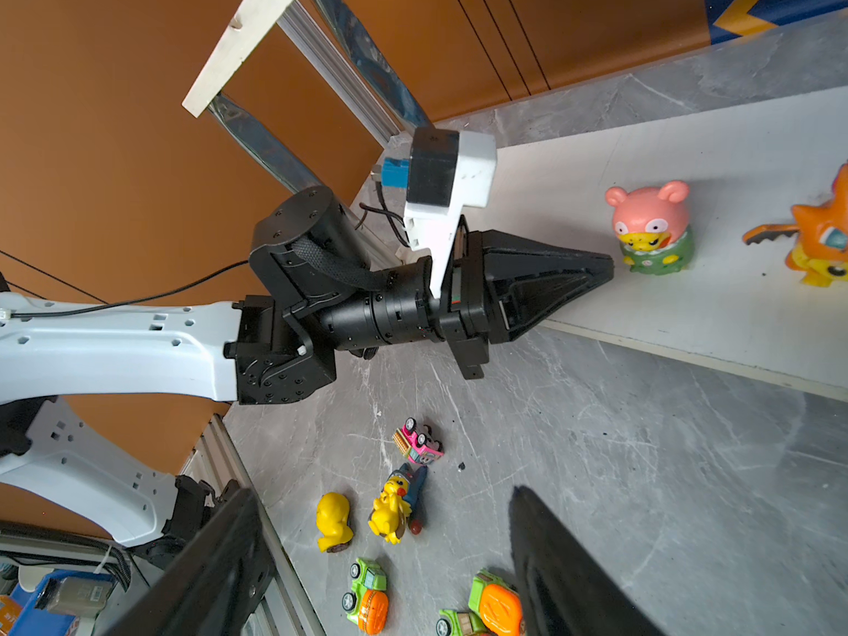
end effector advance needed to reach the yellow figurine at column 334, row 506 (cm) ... 21.0
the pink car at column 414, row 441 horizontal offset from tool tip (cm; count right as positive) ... 3.7
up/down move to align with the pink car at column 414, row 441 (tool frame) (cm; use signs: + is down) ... 21.4
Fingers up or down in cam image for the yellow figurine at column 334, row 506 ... down
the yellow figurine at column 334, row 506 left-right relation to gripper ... left
